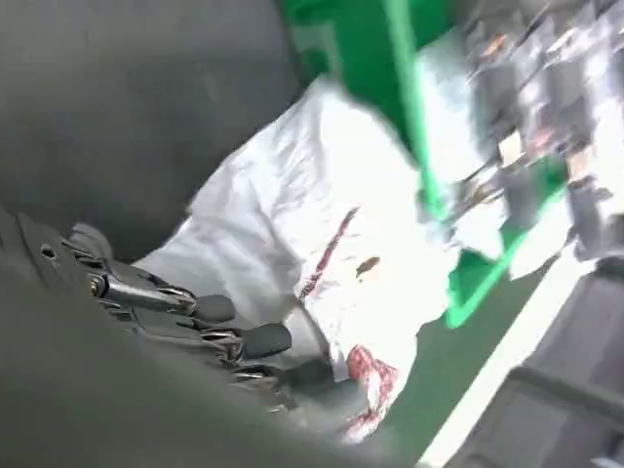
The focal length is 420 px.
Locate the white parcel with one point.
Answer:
[323, 263]

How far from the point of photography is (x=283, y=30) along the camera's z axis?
29.0cm

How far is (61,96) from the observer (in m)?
0.21

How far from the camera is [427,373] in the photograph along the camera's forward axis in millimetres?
603

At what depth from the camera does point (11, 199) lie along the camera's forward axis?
7.83 inches
